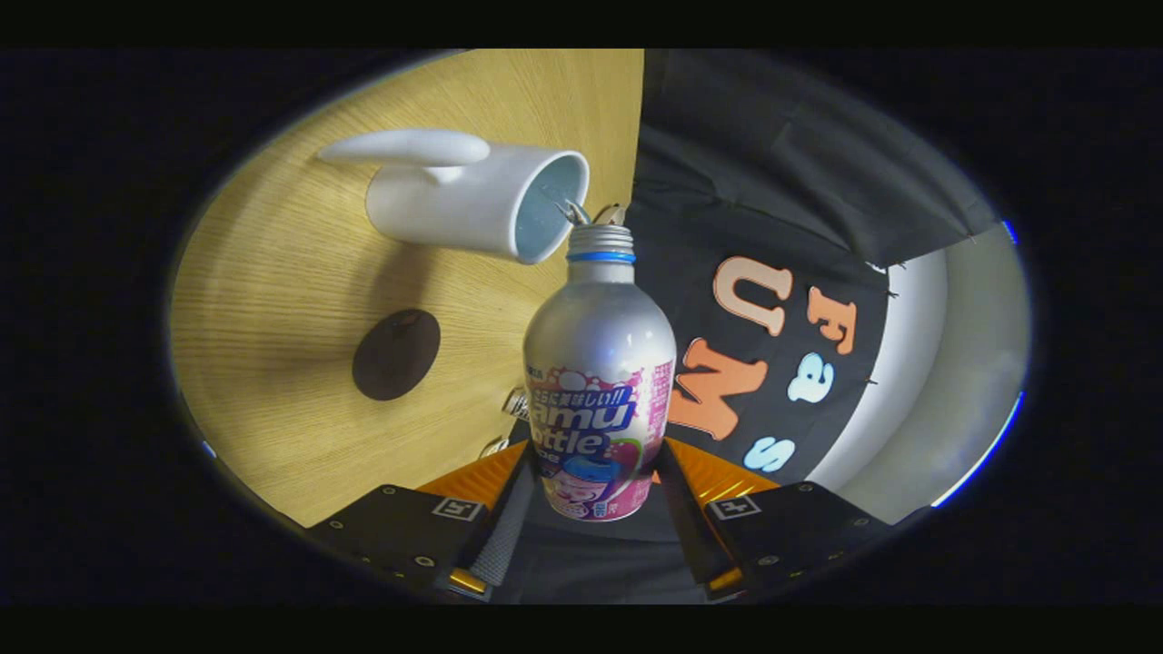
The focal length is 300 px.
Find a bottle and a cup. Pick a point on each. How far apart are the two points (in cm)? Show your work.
Bottle: at (600, 381), depth ≈ 10.1 cm
Cup: at (472, 195), depth ≈ 10.7 cm
Gap across the image ≈ 10.3 cm
Depth gap = 10.7 - 10.1 = 0.6 cm
Straight-line distance = sqrt(gap across the image^2 + depth gap^2) = sqrt(10.3^2 + 0.6^2) = 10.3 cm
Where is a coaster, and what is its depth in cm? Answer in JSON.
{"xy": [396, 355], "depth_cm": 20.6}
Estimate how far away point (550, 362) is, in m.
0.104
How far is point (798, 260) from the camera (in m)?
0.809
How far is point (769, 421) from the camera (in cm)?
84.5
